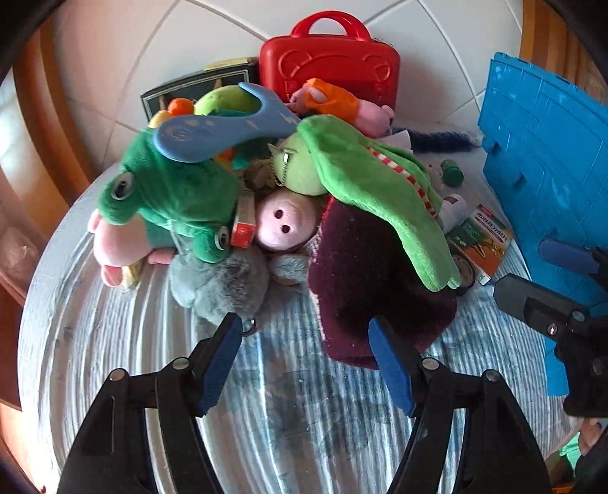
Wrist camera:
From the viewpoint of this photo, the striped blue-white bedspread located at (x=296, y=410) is 173 millimeters away.
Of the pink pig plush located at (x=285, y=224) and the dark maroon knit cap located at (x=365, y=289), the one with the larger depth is the pink pig plush.
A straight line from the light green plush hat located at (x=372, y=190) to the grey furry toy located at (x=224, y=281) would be 139 millimeters long.
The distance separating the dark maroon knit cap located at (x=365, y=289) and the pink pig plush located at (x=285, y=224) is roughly 83 millimeters.
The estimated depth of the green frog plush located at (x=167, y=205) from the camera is 148 millimeters.
